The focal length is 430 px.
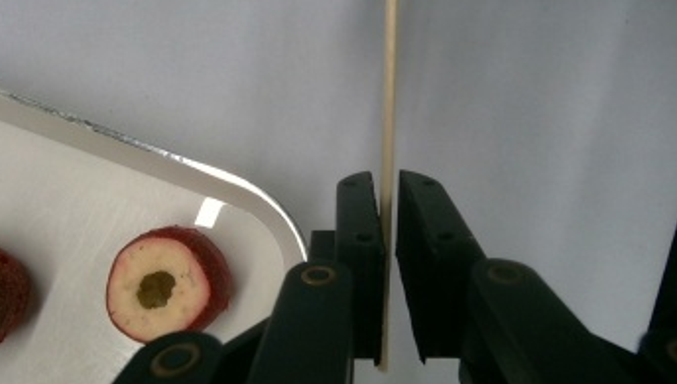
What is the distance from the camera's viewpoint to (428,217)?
0.262 feet

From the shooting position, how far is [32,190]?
125 mm

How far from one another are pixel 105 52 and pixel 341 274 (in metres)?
0.112

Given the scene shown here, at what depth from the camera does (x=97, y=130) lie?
11.2 centimetres

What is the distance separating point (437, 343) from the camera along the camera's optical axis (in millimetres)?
73

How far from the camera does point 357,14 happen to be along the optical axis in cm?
13.9

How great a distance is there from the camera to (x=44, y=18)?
0.131 meters

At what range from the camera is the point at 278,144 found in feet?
0.442

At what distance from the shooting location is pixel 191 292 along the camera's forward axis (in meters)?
0.109

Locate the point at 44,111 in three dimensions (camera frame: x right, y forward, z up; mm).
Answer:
(-77, 111, 21)

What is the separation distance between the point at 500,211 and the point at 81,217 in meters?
0.130

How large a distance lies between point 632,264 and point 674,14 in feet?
0.292

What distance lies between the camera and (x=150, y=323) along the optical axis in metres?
0.107

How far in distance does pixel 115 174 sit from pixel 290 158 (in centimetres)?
5.2

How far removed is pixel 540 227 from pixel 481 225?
0.80 inches

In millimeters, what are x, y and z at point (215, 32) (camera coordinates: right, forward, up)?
(-39, 135, 51)

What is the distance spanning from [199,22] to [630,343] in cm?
17.6

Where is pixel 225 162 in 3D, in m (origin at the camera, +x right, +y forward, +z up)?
(-0.035, 0.133, 0.009)
